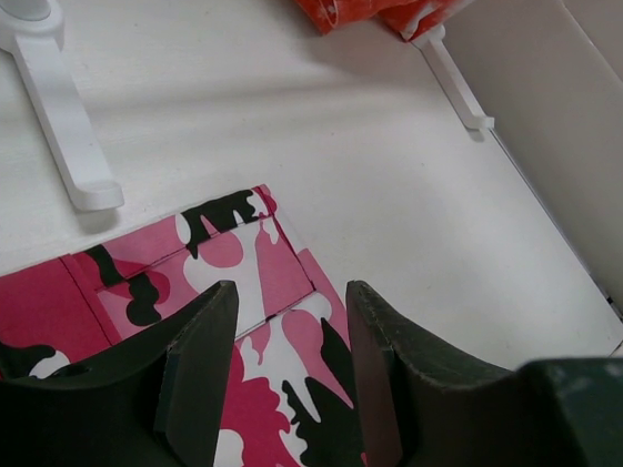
how far away is the spot at pixel (8,252) from the camera in this shot
11.1 inches

What's the depth of the point at (232,240) in this frame?
12.8 inches

How far is the point at (232,240) located from the spot at pixel (76,353)?
5.0 inches

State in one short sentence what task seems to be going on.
The gripper seems to be about to handle a piece of patterned fabric, though the exact task isn't clear.

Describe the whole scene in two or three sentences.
Two black gripper fingers reach in from the bottom over a piece of fabric patterned in pink, dark red, black and white, lying on a pale surface. White bar-shaped pieces rest on the surface at the upper left and upper right. Something red-orange is partly visible at the top edge, and a pale upright panel is on the right.

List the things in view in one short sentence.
In view are a patterned piece of fabric, white bar-shaped pieces, part of a red-orange item, a pale surface, a pale upright panel and two black gripper fingers.

Distance of the spot at pixel (19,369) relative to the spot at pixel (8,252)?
3.5 inches

